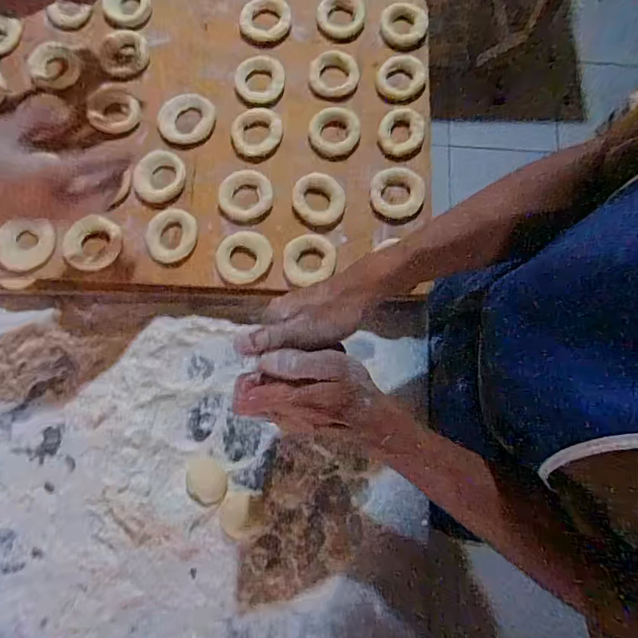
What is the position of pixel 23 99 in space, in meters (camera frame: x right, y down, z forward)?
(-0.365, -0.271, 0.567)

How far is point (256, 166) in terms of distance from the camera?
0.552 metres

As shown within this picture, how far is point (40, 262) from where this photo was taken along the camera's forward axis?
51.8 centimetres

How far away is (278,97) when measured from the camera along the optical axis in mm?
568

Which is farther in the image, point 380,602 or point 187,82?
point 187,82

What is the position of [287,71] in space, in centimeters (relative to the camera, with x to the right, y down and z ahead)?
(-4.0, -31.1, 57.8)

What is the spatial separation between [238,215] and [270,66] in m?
0.205

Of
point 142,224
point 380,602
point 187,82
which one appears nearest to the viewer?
point 380,602

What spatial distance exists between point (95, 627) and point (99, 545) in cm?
7.8

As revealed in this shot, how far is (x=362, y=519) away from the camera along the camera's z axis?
498mm

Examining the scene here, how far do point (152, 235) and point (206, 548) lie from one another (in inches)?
13.65

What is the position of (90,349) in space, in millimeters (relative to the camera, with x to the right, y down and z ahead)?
(-268, 36, 538)

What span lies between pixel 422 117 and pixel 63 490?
0.596 metres

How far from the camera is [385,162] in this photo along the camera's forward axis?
1.833 ft

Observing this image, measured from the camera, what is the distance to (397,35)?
0.597m

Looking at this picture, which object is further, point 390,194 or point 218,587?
point 390,194

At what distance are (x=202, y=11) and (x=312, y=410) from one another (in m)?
0.544

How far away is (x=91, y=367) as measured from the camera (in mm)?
534

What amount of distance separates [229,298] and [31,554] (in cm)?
34.2

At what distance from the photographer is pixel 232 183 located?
1.762ft

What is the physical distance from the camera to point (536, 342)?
15.86 inches

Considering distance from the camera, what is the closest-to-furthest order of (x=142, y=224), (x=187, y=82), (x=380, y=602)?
1. (x=380, y=602)
2. (x=142, y=224)
3. (x=187, y=82)

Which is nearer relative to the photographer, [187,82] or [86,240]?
[86,240]
